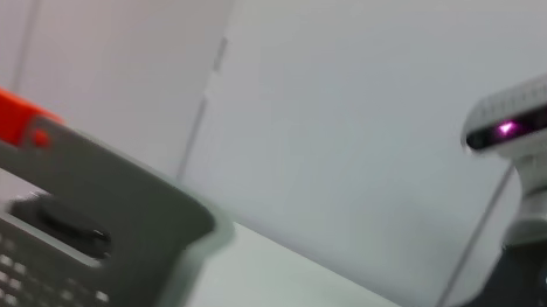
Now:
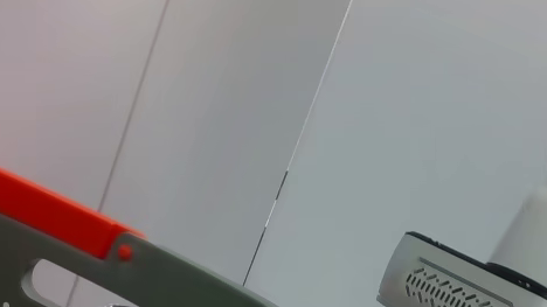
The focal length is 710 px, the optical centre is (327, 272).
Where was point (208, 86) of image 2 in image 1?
out of view
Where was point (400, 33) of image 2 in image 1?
out of view
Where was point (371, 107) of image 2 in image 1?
out of view
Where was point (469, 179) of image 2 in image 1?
[423, 49]
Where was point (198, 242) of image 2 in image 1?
[133, 117]
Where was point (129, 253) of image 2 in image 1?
[45, 140]
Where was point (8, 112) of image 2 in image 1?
out of view
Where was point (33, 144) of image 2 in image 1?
out of view
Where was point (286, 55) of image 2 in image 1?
out of view
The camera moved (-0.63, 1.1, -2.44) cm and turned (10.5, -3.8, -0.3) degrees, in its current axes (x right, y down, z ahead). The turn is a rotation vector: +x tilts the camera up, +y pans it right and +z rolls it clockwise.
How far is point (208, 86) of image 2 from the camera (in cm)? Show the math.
In image 1: out of view, so can't triangulate
Estimated depth ≈ 69.7 cm
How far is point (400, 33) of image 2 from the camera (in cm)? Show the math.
In image 1: out of view, so can't triangulate
Estimated depth ≈ 87.5 cm
